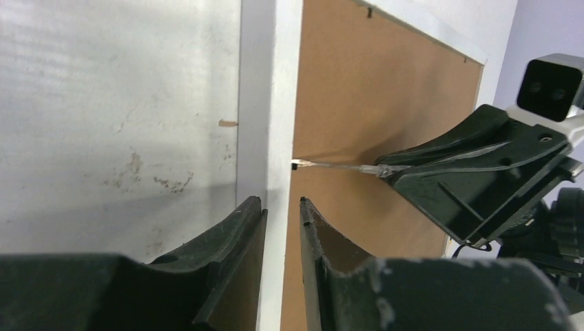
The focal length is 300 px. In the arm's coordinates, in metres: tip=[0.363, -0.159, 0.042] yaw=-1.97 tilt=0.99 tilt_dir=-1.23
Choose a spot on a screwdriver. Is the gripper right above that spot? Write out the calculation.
Screwdriver: pixel (382, 170)
Where the gripper would land: (241, 188)
Offset right in the picture ≈ 0.092 m
Offset up in the picture ≈ -0.001 m
Picture right, in the arm's axes = (cos(yaw), sin(yaw)) = (cos(-1.97), sin(-1.97)) = (-0.389, -0.921)
Picture up, in the arm's axes = (-sin(yaw), cos(yaw)) = (0.921, -0.389)
Move = offset right × picture right + offset up × picture up = 0.092 × (-0.389, -0.921) + (-0.001) × (0.921, -0.389) = (-0.037, -0.084) m
Target = tip + move = (0.363, -0.159) + (-0.037, -0.084) = (0.326, -0.243) m
Length of the move = √((-0.037)² + (-0.084)²) = 0.092 m
Lined up (within 0.02 m)? 0.092 ≥ 0.02, so no
